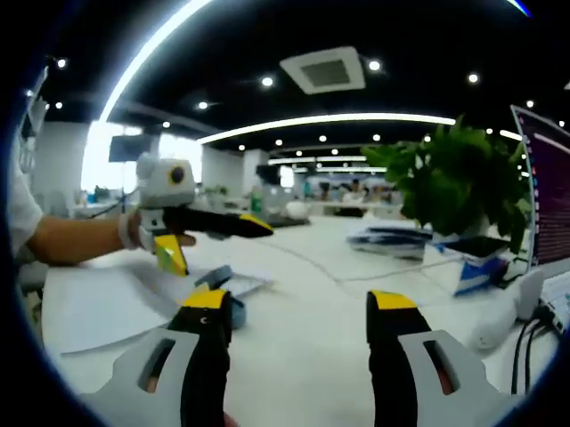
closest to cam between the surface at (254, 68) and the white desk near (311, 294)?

the white desk near (311, 294)

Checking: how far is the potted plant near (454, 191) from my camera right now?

approximately 19.6 cm

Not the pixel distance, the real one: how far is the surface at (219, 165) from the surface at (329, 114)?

approximately 365.6 cm

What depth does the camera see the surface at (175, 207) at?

approximately 21.4 cm

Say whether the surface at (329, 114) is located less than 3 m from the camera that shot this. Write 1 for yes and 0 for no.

0

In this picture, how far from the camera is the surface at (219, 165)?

approximately 555.3 cm

